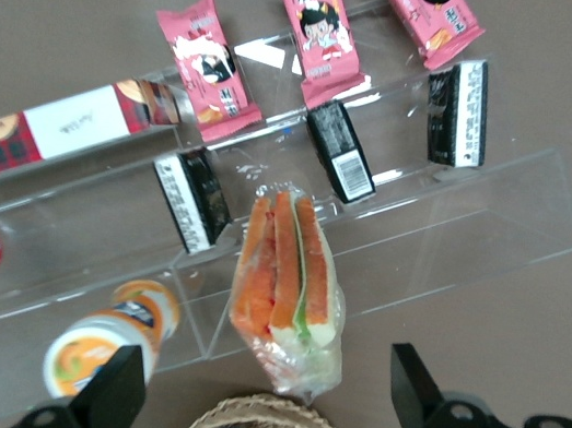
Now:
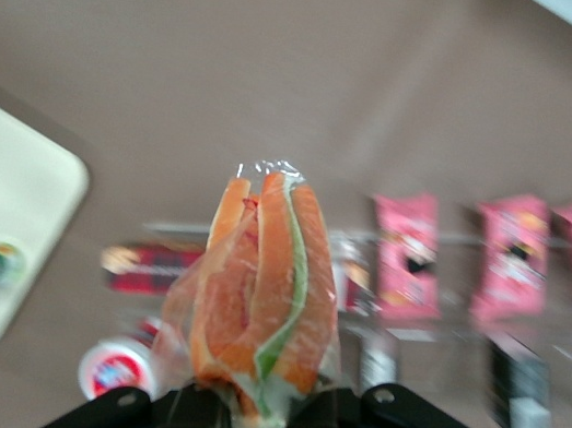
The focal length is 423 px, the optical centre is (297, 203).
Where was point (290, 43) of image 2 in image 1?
out of view
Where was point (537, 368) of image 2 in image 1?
[337, 111]
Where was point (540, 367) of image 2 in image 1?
[340, 109]
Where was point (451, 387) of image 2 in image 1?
[325, 199]
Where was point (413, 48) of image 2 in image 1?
out of view
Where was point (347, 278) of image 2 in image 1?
[121, 98]
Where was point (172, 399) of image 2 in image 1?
on the gripper
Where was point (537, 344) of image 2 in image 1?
[398, 123]
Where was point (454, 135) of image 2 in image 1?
out of view
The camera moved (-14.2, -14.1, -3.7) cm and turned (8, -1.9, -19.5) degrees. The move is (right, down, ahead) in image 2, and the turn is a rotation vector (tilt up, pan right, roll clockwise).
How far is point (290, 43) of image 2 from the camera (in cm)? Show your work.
Match in image 1: out of view, so can't triangulate
Depth ≈ 49.1 cm
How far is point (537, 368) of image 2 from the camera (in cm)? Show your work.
Match in image 1: (337, 111)
Lens distortion: small
Without the rotation = (337, 111) rotated by (-8, 1.9, 19.5) degrees = (368, 191)
Shift in y = 191 - 368 = -177 px
Pixels from centre = 191 - 203 = -12 px
Depth = (focal length · move down - pixels from centre · move ahead) / shift = (423 · (-14.1) - (-12) · (-3.7)) / (-177) = (-5964.3 - 44.4) / (-177) = -6008.7 / (-177) = 33.9 cm
